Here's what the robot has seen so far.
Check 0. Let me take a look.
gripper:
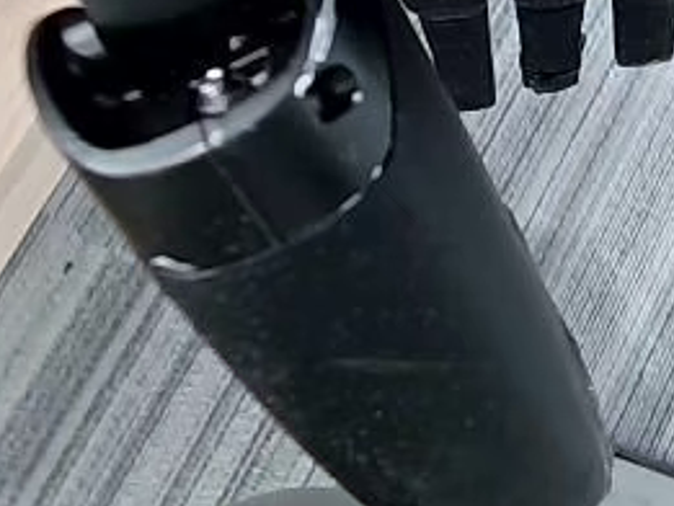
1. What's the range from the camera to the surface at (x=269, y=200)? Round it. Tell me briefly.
Its depth is about 6 cm.
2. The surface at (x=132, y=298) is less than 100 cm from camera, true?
yes
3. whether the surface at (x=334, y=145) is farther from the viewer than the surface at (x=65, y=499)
no
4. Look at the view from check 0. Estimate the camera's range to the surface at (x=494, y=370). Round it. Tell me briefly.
Somewhere near 9 cm.
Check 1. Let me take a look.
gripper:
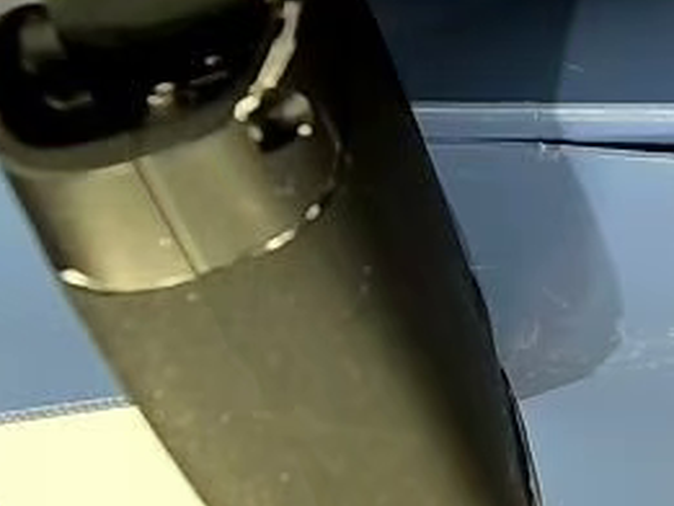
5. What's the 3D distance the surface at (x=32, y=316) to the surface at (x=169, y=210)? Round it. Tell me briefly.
Close to 6 cm.
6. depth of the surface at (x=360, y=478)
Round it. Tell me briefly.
I'd say 7 cm.
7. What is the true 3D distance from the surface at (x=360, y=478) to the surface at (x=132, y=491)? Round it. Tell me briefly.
That's roughly 8 cm.
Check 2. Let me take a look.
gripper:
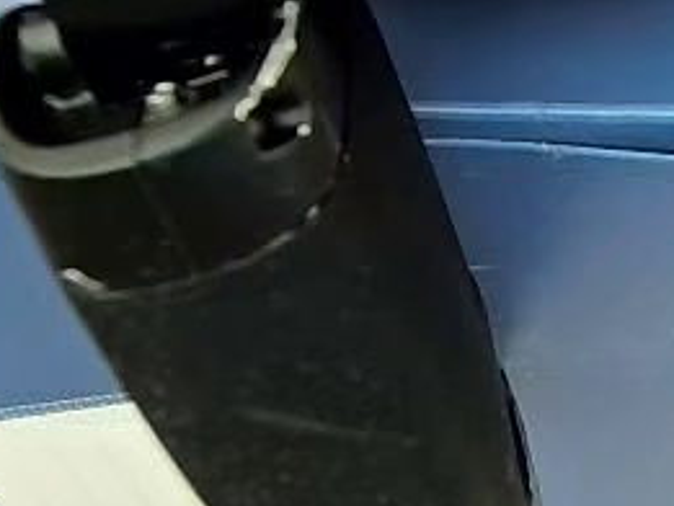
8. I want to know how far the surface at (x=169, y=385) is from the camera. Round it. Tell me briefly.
Estimated at 7 cm.
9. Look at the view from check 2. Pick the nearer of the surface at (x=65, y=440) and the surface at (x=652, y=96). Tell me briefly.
The surface at (x=652, y=96), by the look of it.
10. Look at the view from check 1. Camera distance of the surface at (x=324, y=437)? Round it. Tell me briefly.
6 cm from the camera.
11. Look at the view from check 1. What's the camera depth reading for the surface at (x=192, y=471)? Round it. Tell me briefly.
Looks like 7 cm.
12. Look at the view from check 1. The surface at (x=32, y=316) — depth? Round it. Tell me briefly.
Close to 11 cm.
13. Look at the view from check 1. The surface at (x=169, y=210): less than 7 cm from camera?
yes
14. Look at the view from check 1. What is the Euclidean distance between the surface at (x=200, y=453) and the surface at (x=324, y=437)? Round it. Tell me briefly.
About 1 cm, straight-line.
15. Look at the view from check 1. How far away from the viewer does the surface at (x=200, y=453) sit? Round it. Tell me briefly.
Roughly 7 cm from the viewpoint.
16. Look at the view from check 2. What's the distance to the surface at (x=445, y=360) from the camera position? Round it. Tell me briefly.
Its depth is about 7 cm.
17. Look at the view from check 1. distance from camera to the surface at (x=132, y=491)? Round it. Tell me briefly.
14 cm, roughly.
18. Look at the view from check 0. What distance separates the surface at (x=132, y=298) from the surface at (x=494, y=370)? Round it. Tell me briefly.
Around 65 cm, point to point.
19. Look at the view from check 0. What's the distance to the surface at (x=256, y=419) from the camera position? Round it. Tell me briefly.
Its depth is about 65 cm.
